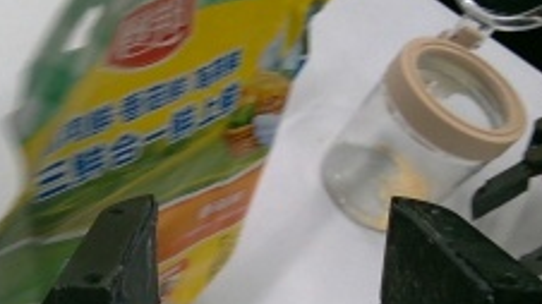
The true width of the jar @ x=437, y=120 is 0.073m.
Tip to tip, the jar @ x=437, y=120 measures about 0.118m.
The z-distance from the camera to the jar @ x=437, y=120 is 0.263m.
